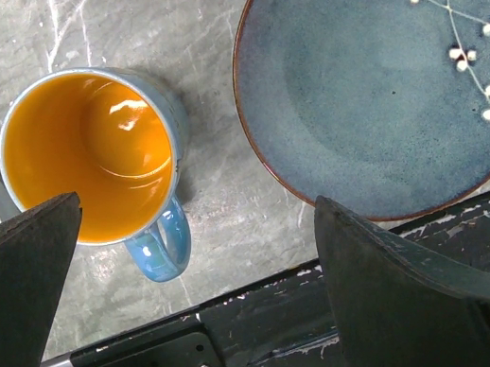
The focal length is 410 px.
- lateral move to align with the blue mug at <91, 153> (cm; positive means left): +8.2
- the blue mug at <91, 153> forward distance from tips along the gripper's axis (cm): 10.7
